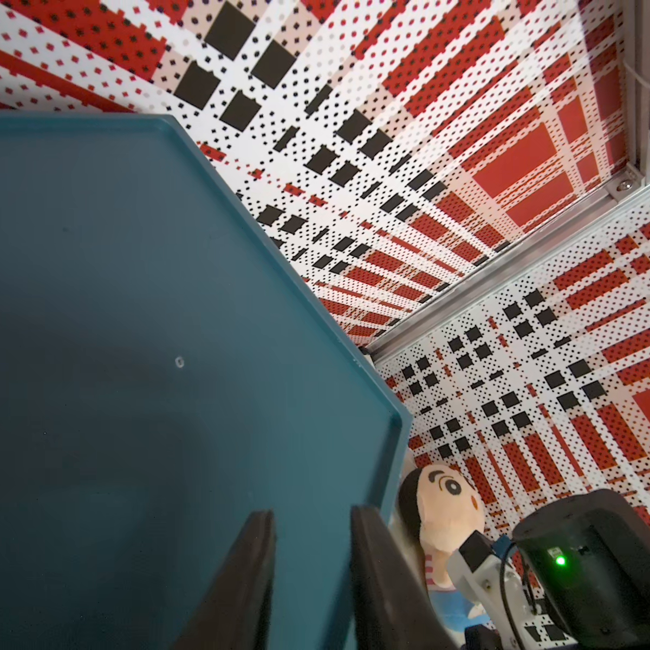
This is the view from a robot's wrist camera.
remaining gripper advance to the plush doll located at [440, 504] - 0.244 meters
the plush doll located at [440, 504] lateral position vs fingertips - 0.166 meters right
